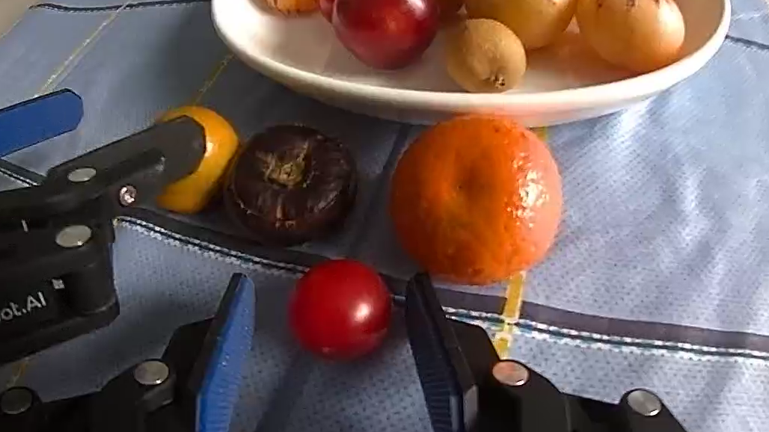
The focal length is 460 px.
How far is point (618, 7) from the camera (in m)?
0.126
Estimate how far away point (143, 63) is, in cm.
25.9
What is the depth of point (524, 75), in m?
0.162
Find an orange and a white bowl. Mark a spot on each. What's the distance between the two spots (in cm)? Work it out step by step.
Orange: at (474, 195), depth ≈ 10.3 cm
White bowl: at (328, 80), depth ≈ 13.9 cm
Offset in the image plane ≈ 4.7 cm
Depth offset = 13.9 - 10.3 = 3.6 cm
Straight-line distance = √(offset in the image plane² + depth offset²) = √(4.7² + 3.6²) = 5.9 cm
